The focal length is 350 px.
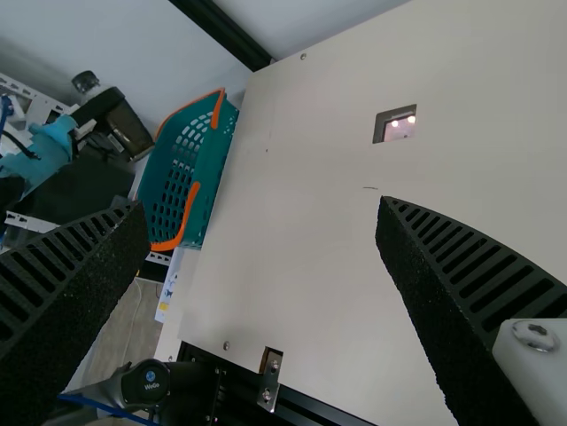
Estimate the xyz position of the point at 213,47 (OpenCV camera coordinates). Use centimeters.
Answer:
(-17.2, -39.8, 83.5)

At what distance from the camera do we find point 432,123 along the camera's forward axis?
45.2 cm

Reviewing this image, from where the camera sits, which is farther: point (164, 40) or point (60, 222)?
point (60, 222)

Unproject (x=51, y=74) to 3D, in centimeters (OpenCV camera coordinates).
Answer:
(-76.2, -45.4, 112.7)

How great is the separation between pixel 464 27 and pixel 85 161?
1190mm

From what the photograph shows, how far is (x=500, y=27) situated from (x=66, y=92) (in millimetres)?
1329

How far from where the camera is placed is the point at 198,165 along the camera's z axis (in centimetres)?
70.7

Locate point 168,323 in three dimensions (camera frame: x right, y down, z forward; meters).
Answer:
(-0.336, 0.322, 1.009)

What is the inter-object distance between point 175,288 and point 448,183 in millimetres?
905

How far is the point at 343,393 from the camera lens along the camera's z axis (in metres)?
0.41

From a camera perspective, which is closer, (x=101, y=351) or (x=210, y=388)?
(x=210, y=388)

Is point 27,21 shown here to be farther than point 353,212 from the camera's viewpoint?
Yes

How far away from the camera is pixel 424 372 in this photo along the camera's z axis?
1.192ft

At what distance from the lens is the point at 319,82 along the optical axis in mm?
635

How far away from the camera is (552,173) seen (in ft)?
1.13

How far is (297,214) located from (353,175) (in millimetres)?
113

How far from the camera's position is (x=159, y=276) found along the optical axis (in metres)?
1.57

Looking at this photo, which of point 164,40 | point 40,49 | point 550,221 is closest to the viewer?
point 550,221

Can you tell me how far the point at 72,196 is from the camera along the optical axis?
114.7 centimetres

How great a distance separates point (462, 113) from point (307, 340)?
35.5 centimetres

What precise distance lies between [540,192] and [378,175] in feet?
0.62

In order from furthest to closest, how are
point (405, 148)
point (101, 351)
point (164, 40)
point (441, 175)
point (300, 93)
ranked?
point (101, 351) → point (164, 40) → point (300, 93) → point (405, 148) → point (441, 175)

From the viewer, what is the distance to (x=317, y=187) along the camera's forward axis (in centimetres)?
55.4
